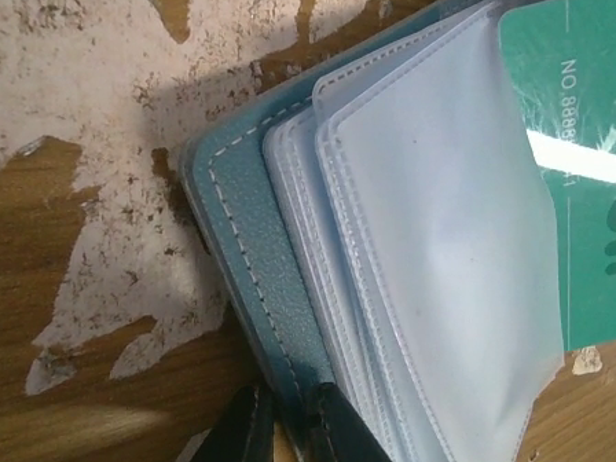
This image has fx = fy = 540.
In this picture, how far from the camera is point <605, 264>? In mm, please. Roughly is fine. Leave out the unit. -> 129
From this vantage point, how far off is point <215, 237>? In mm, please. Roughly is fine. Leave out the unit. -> 77
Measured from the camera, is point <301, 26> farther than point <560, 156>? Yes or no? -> No
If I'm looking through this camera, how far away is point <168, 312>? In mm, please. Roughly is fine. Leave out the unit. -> 81
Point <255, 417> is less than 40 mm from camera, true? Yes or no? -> No
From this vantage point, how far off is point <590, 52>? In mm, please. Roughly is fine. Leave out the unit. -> 106
